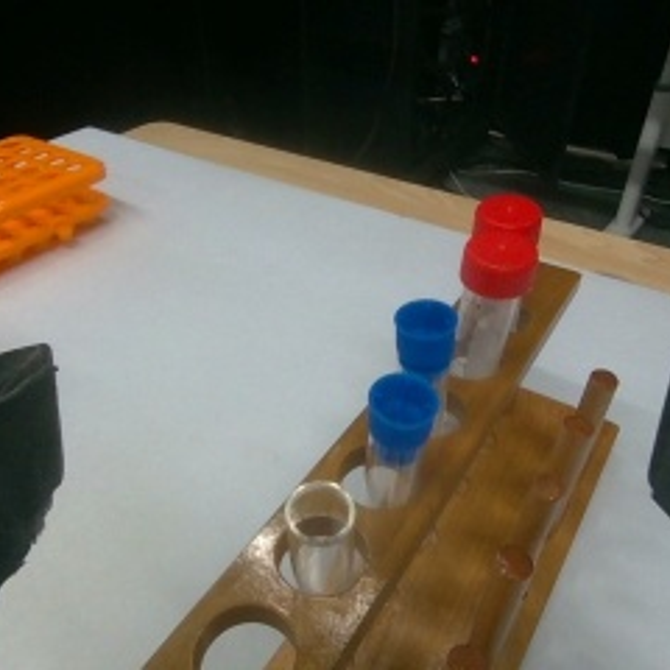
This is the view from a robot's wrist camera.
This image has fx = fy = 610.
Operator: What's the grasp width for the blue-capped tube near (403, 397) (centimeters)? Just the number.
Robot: 1.3
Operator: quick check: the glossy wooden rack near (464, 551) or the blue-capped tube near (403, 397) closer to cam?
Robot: blue-capped tube
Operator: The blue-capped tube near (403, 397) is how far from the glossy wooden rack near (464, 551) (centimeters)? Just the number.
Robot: 11.0
